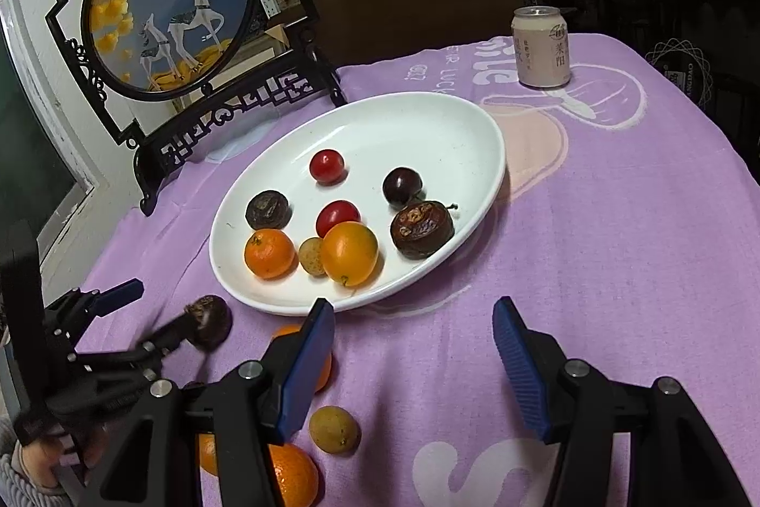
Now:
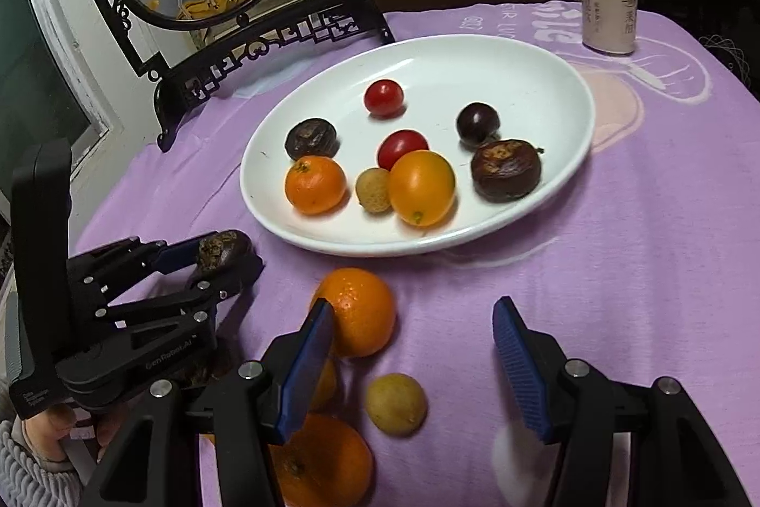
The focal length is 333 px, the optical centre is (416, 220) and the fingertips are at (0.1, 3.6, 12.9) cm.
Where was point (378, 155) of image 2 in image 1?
[316, 225]
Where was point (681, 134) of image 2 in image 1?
[607, 165]
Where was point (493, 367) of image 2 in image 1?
[413, 401]
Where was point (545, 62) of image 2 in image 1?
[469, 115]
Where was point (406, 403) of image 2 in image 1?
[337, 430]
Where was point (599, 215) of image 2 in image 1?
[511, 261]
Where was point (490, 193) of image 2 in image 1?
[407, 252]
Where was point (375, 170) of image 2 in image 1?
[312, 240]
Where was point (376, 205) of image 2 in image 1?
[315, 270]
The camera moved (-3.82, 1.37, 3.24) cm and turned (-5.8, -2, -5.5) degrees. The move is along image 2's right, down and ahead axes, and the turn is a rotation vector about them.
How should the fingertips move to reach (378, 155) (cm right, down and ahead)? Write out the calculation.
Match in image 1: (316, 225)
Lens distortion: too large to triangulate
Depth ≈ 19.6 cm
Right of the camera = (x - centre x) · depth / focal length = (378 - 416) · 19.6 / 333 = -2.2 cm
Down from the camera = (y - centre y) · depth / focal length = (155 - 220) · 19.6 / 333 = -3.8 cm
From the fingertips = (right, down, depth) - fingertips = (-2.2, -3.8, 19.6) - (0.1, 3.6, 12.9) = (-2.3, -7.4, 6.7) cm
Between the fingers? no
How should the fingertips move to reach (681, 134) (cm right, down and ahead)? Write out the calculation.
Match in image 1: (607, 165)
Lens distortion: too large to triangulate
Depth ≈ 18.4 cm
Right of the camera ≈ 19.9 cm
Down from the camera ≈ -6.4 cm
From the fingertips = (right, down, depth) - fingertips = (19.9, -6.4, 18.4) - (0.1, 3.6, 12.9) = (19.8, -10.0, 5.5) cm
Between the fingers? no
